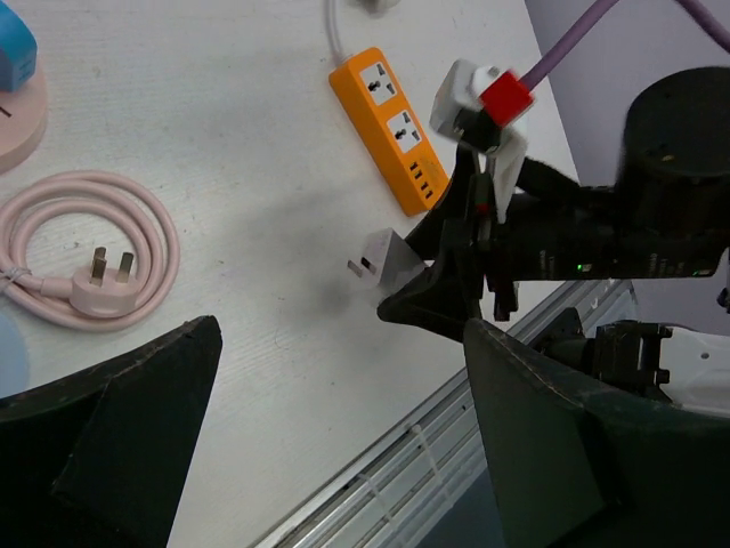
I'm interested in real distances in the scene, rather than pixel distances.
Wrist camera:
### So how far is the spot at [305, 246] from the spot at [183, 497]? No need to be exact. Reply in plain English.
Straight line: 21 cm.

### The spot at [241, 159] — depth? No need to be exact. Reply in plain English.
Depth: 36 cm.

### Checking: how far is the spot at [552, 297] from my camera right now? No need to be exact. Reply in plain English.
It's 61 cm away.

